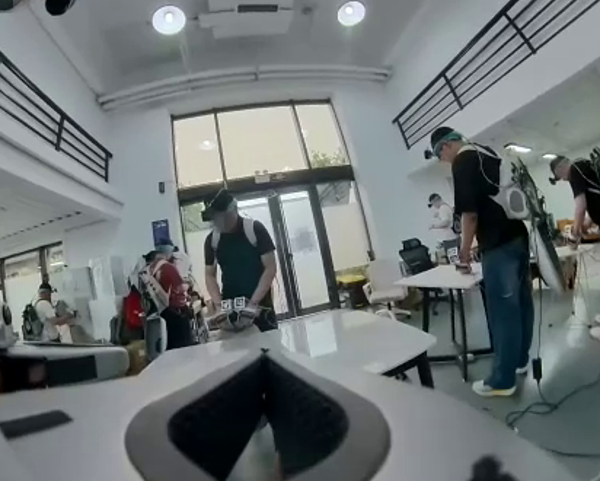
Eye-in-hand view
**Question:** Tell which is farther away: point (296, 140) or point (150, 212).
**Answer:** point (296, 140)

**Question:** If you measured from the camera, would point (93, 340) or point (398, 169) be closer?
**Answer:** point (93, 340)

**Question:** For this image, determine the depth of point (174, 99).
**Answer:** 3.73 metres

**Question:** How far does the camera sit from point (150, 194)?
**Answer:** 3.40 metres

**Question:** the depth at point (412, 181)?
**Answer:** 4.75 metres

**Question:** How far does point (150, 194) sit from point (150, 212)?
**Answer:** 0.34 metres

